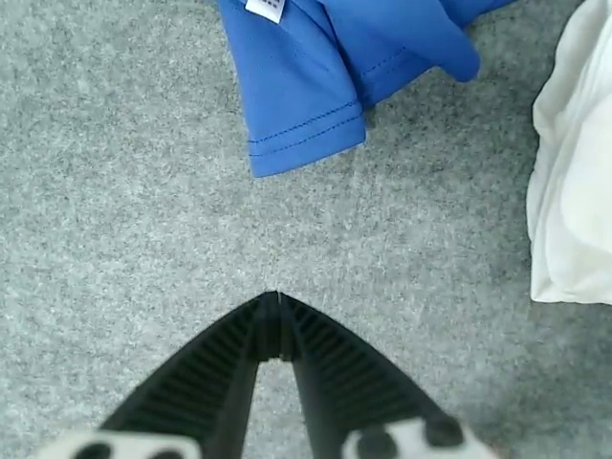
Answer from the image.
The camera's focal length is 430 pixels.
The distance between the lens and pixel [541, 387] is 23.7 centimeters.
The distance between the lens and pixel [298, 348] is 10.9 centimeters.
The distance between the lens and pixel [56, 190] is 22.6 centimeters.
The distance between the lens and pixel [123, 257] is 23.3 centimeters.
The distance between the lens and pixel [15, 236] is 23.4 centimeters.
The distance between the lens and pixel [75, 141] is 21.9 centimeters.
